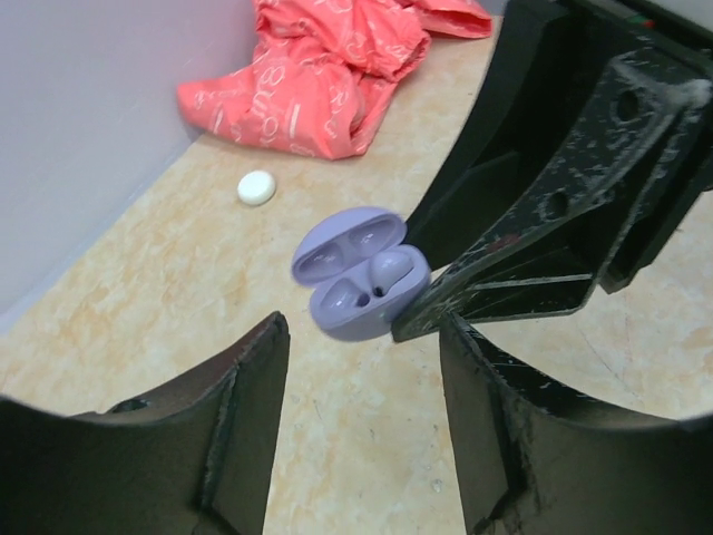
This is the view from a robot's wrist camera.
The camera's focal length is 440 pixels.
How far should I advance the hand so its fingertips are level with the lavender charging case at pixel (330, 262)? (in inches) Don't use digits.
One inch
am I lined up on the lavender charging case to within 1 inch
Yes
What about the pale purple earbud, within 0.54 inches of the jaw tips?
No
